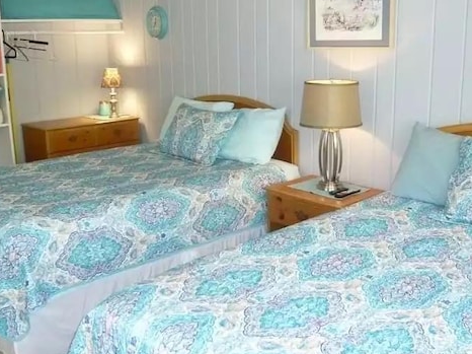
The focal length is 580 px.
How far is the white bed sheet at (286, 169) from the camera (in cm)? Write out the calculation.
Opposite edges: (270, 163), (300, 172)
Physical span ≈ 18.7 cm
Apparent span = √((300 − 270)² + (172 − 163)²) = 31 px
Depth = focal length × physical span / apparent span = 580 × 18.7 / 31 = 349.9 cm
